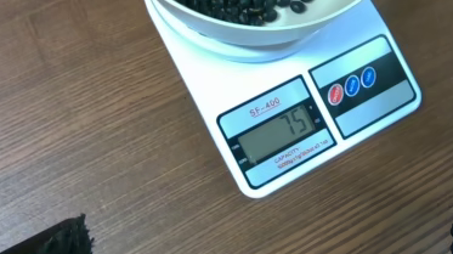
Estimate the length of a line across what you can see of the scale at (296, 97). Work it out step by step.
Real size ~ 14.9 cm
Edge pixels: (193, 97), (370, 3)
Apparent size = sqrt((370 - 193)**2 + (97 - 3)**2) = 200 px
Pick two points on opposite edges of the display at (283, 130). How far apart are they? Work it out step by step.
Real size ~ 5.1 cm
Edge pixels: (244, 152), (309, 116)
Apparent size = sqrt((309 - 244)**2 + (152 - 116)**2) = 74 px
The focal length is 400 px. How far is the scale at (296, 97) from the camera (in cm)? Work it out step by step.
Depth = focal length * real size / apparent size = 400 * 14.9 / 200 = 29.8 cm
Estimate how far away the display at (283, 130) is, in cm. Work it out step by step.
Depth = focal length * real size / apparent size = 400 * 5.1 / 74 = 27.6 cm
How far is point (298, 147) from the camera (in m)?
0.272
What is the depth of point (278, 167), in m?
0.267
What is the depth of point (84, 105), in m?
0.274
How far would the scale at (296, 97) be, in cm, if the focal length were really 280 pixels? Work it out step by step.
Depth = focal length * real size / apparent size = 280 * 14.9 / 200 = 20.9 cm
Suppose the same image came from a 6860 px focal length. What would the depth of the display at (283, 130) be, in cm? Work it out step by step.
Depth = focal length * real size / apparent size = 6860 * 5.1 / 74 = 472.8 cm
